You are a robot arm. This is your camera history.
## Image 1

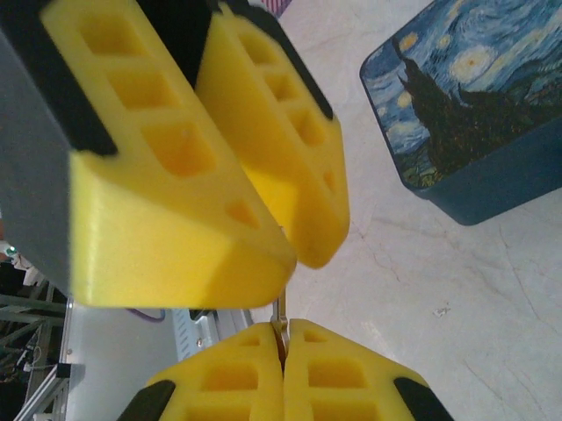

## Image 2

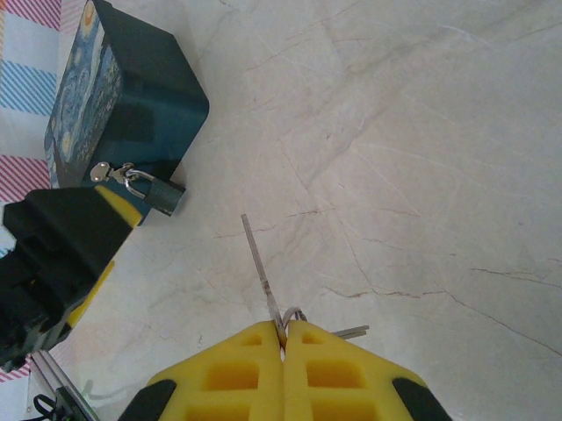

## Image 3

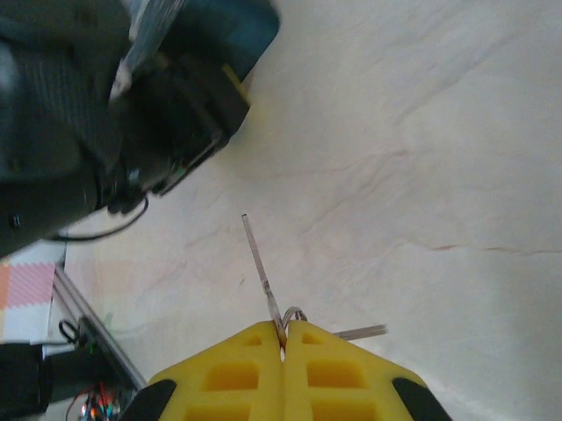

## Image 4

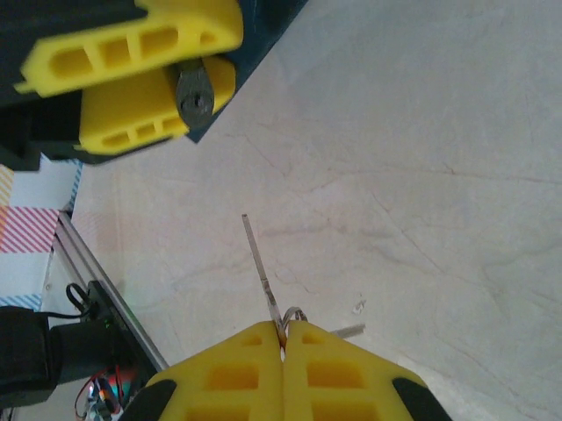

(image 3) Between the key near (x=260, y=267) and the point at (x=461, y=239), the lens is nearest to the point at (x=461, y=239).
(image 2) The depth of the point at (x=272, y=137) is 237 mm.
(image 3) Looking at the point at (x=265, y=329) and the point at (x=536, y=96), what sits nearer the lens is the point at (x=265, y=329).
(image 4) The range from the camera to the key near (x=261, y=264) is 254 mm.
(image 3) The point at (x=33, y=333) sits 703 mm from the camera.
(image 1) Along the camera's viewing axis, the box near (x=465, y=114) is 186 mm out.
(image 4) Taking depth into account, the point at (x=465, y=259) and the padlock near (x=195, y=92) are 145 mm apart.
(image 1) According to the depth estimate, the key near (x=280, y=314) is 89 mm from the camera.
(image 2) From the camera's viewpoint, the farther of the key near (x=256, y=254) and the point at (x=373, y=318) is the key near (x=256, y=254).
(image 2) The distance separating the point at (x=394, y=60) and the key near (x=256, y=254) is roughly 146 mm.
